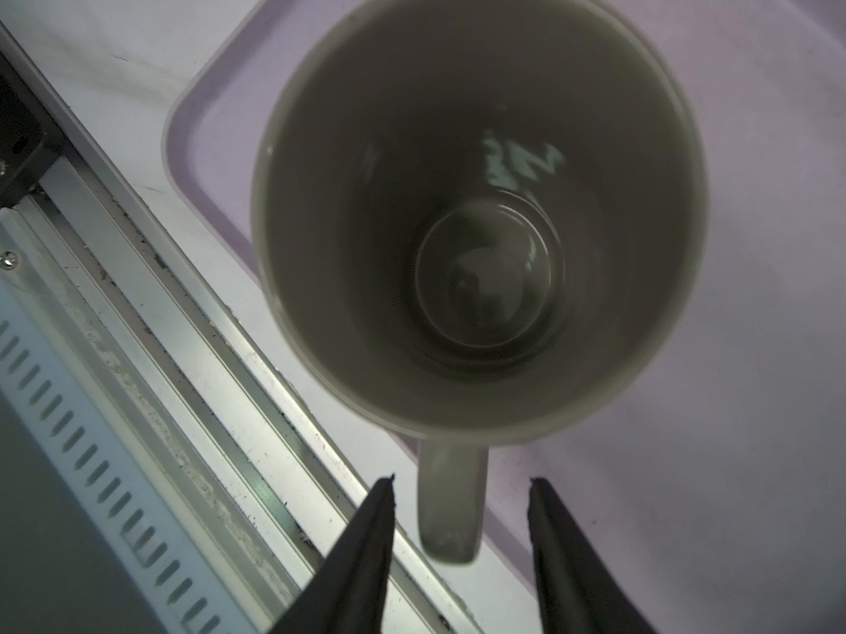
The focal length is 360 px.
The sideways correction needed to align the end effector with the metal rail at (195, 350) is 0.146 metres to the left.
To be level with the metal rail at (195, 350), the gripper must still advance 0.099 metres.
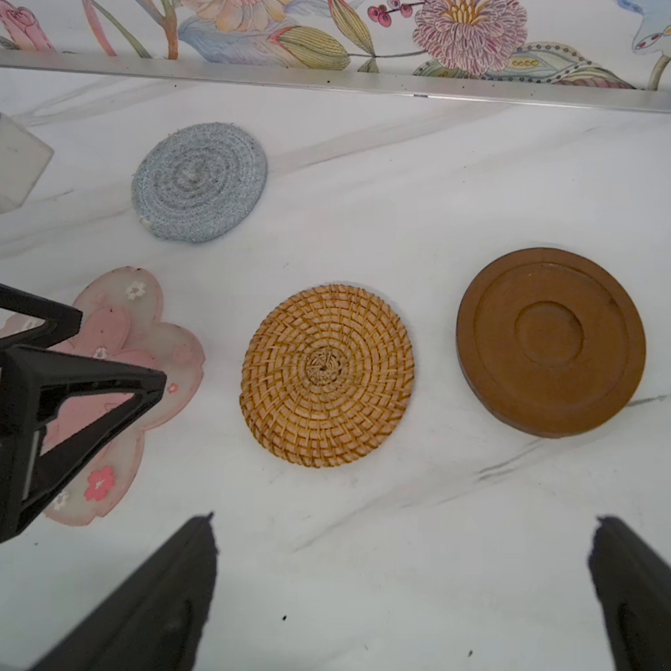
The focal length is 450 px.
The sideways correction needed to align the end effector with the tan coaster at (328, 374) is 0.047 metres to the left.
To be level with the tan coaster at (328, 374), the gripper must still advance 0.164 metres.
